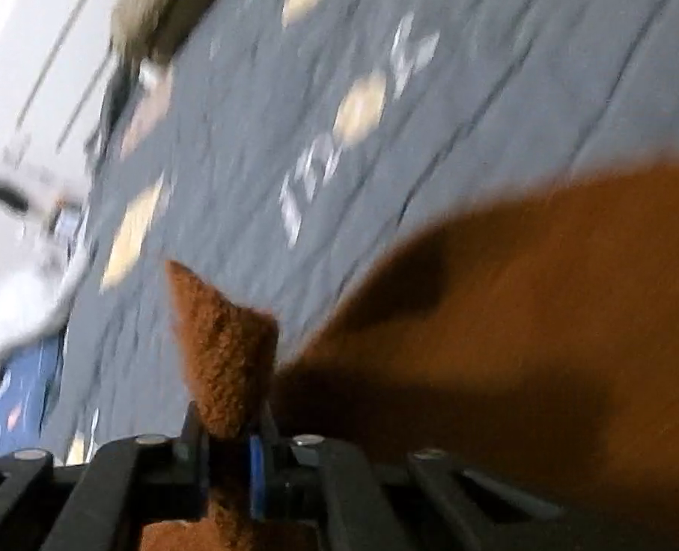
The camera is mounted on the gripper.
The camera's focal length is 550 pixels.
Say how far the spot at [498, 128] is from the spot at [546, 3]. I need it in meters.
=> 0.10 m
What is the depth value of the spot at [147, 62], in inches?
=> 51 in
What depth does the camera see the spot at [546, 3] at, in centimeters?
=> 31 cm
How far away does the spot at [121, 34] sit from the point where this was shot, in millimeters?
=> 1218 mm
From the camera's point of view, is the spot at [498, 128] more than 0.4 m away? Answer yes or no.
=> no
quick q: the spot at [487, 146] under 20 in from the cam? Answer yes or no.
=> yes
